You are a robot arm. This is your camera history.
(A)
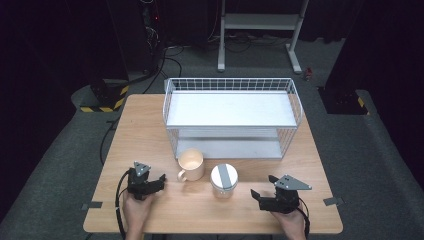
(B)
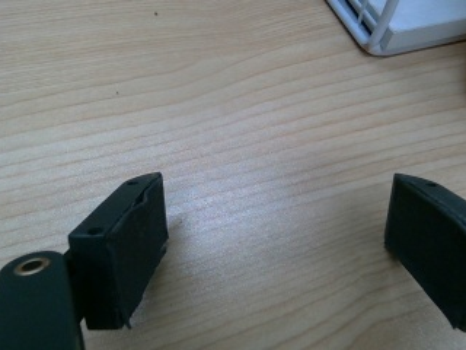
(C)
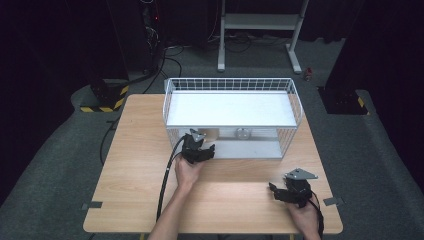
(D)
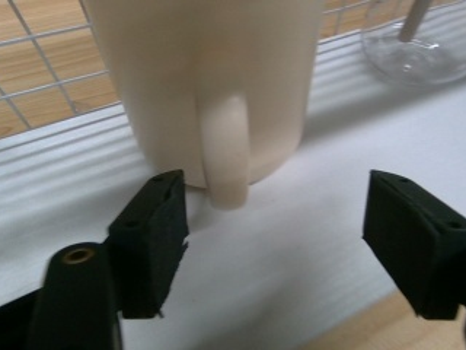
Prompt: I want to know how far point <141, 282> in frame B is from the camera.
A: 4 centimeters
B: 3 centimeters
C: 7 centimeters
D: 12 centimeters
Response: C

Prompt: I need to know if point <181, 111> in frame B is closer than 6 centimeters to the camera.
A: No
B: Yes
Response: A

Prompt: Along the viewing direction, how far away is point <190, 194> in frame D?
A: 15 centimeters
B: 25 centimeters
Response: A

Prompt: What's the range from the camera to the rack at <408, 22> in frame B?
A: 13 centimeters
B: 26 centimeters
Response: A

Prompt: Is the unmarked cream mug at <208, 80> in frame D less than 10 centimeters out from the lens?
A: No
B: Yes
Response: B

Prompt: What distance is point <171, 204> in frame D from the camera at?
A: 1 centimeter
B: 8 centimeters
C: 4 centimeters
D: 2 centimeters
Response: B

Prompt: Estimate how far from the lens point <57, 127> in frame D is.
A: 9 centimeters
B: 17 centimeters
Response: B

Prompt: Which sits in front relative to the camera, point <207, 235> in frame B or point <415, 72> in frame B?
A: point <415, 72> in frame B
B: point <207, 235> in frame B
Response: B

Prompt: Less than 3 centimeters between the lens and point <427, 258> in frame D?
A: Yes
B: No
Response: B

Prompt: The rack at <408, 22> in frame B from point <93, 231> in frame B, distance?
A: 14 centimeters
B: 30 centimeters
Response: A

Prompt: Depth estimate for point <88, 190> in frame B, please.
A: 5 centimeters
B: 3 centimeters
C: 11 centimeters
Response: C

